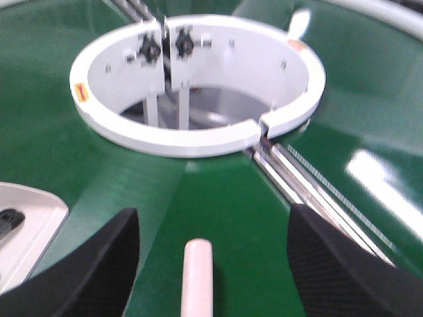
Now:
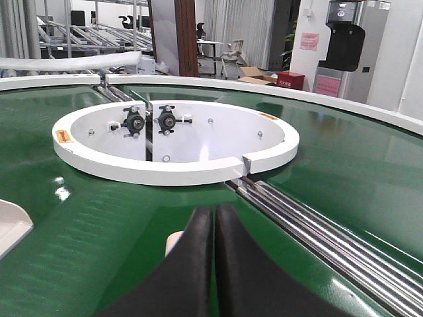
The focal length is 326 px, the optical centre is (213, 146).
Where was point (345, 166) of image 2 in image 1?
[369, 117]
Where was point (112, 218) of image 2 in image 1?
[136, 198]
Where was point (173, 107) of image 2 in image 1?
[191, 28]
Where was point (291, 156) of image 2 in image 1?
[313, 111]
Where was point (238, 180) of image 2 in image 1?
[255, 144]
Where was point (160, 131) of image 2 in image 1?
[178, 56]
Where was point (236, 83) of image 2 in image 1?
out of view
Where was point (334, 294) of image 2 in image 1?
hidden
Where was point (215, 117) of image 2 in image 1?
[237, 40]
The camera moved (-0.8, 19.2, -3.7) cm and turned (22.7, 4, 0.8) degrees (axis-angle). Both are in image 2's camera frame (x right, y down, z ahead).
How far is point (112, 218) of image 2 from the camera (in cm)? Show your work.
In image 1: (136, 198)
Lens distortion: small
Corrected for the turn = (136, 198) rotated by (-22.7, -4, -0.8) degrees = (98, 352)
Disparity in y = 352 − 218 = 134 px
Pixels from centre = 352 − 146 = 206 px
Depth = (focal length × move down − pixels from centre × move ahead) / disparity = (326 × 19.2 − 206 × (-3.7)) / 134 = (6259.2 − (-762.2)) / 134 = 7021.4 / 134 = 52.4 cm
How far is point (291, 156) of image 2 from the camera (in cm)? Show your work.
In image 1: (313, 111)
Lens distortion: small
Corrected for the turn = (313, 111) rotated by (-22.7, -4, -0.8) degrees = (292, 241)
Disparity in y = 241 − 156 = 85 px
Pixels from centre = 241 − 146 = 95 px
Depth = (focal length × move down − pixels from centre × move ahead) / disparity = (326 × 19.2 − 95 × (-3.7)) / 85 = (6259.2 − (-351.5)) / 85 = 6610.7 / 85 = 77.8 cm
